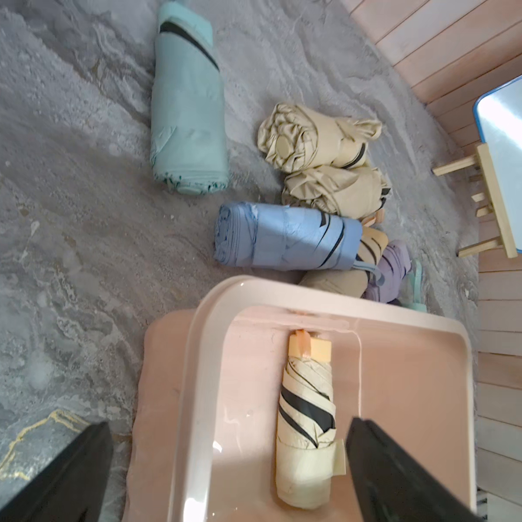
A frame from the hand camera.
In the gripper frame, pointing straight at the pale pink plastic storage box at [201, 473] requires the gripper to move down.
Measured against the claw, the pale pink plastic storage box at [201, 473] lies left.
